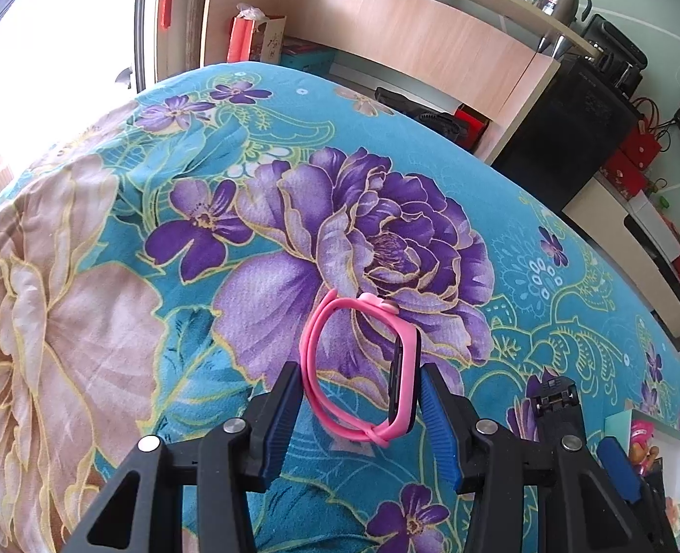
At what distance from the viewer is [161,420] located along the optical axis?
0.352 ft

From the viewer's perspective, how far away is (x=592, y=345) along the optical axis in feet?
0.649

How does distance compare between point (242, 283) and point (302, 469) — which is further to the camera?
point (242, 283)

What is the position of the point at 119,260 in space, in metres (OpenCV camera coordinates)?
(-0.130, -0.011, 0.141)

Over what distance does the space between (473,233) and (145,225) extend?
0.785ft

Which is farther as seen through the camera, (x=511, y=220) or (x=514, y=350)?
(x=511, y=220)

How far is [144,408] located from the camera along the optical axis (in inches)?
4.23

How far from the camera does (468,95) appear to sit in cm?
102.0

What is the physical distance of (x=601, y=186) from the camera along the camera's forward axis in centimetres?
81.4

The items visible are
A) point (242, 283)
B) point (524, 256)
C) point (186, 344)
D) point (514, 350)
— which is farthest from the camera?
point (524, 256)

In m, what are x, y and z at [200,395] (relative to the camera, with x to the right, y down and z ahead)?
(-0.065, 0.054, 0.120)

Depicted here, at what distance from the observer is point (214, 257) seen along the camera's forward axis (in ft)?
0.522

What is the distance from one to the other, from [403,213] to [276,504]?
0.203m

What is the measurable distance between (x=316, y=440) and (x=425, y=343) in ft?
0.274

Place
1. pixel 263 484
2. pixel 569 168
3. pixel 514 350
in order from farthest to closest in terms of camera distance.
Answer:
pixel 569 168 → pixel 514 350 → pixel 263 484

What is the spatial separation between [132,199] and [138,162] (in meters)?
0.048

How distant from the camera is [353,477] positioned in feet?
0.376

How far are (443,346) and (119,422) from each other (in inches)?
7.16

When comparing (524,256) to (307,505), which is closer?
(307,505)

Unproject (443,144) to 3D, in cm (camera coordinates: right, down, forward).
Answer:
(11.4, -15.0, 29.9)

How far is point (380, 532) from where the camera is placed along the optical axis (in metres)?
0.100

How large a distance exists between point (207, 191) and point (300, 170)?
7.2 cm

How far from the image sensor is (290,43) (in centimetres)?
107.6
